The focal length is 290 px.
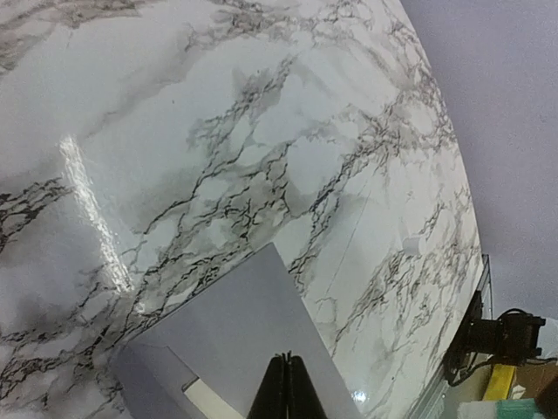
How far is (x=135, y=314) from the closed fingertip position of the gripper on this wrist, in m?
0.092

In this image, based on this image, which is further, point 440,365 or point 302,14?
point 440,365

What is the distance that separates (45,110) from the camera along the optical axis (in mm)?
114

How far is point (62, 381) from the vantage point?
10.6cm

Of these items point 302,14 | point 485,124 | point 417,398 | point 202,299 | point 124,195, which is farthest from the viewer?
point 485,124

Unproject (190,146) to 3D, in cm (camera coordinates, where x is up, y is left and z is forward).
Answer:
(4.1, 5.6, 16.7)

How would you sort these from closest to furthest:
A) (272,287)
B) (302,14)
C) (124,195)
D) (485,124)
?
(124,195)
(272,287)
(302,14)
(485,124)

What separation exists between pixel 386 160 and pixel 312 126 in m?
0.108

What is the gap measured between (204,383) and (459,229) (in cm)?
43.5

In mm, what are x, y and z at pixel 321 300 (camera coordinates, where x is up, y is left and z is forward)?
(-66, -28, 221)

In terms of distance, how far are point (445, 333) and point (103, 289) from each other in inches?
17.10

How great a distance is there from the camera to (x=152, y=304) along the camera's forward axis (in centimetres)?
14.4

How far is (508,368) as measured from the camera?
0.567 meters

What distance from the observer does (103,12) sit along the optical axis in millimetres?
131

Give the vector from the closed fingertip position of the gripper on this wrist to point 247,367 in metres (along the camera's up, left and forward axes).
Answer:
(-0.047, 0.025, 0.082)

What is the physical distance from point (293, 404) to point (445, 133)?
1.613 feet

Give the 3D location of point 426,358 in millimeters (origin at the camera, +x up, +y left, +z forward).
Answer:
(-190, -190, 331)

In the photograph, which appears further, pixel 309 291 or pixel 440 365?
pixel 440 365

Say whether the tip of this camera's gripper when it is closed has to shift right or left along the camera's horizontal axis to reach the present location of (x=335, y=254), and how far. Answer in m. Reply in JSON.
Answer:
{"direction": "right", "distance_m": 0.040}

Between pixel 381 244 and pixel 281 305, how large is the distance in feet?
0.424

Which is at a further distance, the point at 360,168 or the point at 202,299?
the point at 360,168

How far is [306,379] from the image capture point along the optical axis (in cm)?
7.5

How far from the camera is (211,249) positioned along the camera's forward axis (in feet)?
0.558

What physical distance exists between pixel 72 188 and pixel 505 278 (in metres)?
0.766

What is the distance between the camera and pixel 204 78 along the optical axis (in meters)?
0.175

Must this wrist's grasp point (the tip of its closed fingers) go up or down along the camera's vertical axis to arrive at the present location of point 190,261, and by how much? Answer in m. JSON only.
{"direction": "up", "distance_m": 0.027}

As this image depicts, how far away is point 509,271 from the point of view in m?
0.531
